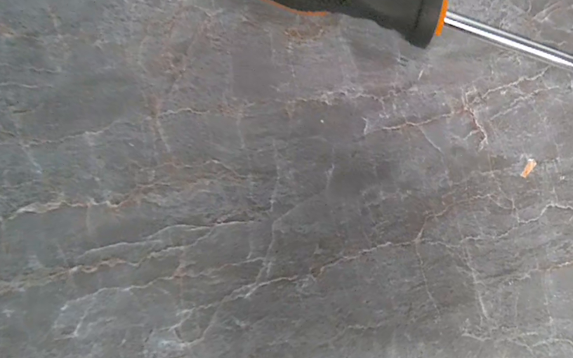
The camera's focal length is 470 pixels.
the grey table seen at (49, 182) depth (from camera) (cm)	18.7
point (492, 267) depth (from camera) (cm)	16.7
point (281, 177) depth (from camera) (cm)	18.2
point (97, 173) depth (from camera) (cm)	18.7
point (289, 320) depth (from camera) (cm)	17.0
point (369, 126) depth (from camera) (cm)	18.4
